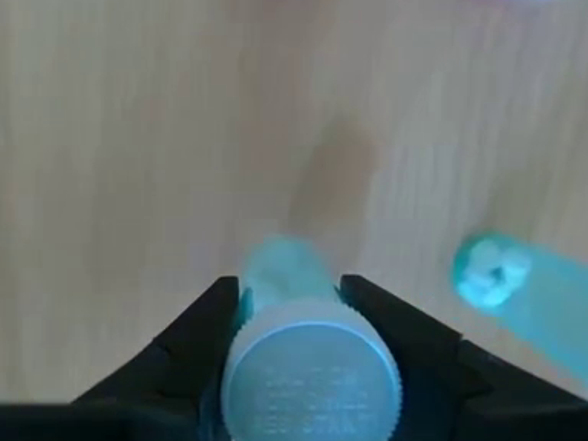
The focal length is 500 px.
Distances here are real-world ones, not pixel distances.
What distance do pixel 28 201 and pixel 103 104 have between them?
0.031m

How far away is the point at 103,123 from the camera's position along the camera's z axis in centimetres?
11.7

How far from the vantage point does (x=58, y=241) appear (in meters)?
0.120

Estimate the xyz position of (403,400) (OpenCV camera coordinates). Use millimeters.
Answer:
(15, 26, 73)

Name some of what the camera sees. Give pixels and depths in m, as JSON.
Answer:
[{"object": "greenish bottle", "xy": [308, 386], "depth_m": 0.073}]

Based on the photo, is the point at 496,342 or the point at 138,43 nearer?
the point at 138,43

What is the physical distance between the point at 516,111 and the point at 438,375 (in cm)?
9.7

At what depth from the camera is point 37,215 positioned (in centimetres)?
11.8

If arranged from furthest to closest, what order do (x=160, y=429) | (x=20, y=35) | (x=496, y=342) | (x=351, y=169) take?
(x=496, y=342)
(x=351, y=169)
(x=20, y=35)
(x=160, y=429)

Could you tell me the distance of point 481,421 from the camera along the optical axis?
0.185ft

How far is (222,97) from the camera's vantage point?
12.1cm

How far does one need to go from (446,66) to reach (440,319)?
2.77 inches

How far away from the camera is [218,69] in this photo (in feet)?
0.393

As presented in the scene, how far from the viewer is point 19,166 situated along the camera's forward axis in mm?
114

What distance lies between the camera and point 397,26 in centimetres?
12.7

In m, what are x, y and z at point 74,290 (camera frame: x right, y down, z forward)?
(-0.058, 0.018, 0.123)

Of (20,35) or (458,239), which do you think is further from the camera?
(458,239)

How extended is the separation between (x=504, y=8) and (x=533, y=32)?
1.1 centimetres
